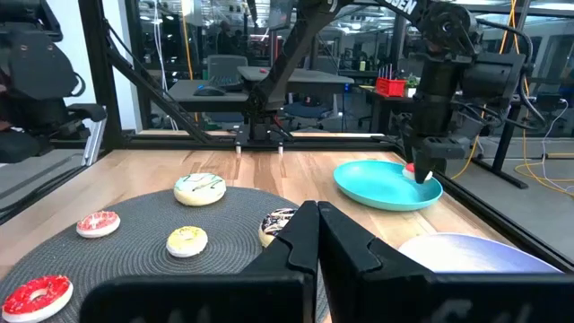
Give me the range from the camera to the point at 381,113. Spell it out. two hundred seventy-six centimetres
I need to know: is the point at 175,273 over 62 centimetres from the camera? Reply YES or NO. NO
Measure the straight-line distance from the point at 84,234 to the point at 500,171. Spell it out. three hundred twenty-six centimetres
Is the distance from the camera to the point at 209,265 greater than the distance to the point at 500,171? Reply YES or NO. NO
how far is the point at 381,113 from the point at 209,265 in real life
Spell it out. two hundred sixty-five centimetres
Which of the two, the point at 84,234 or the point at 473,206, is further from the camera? the point at 473,206
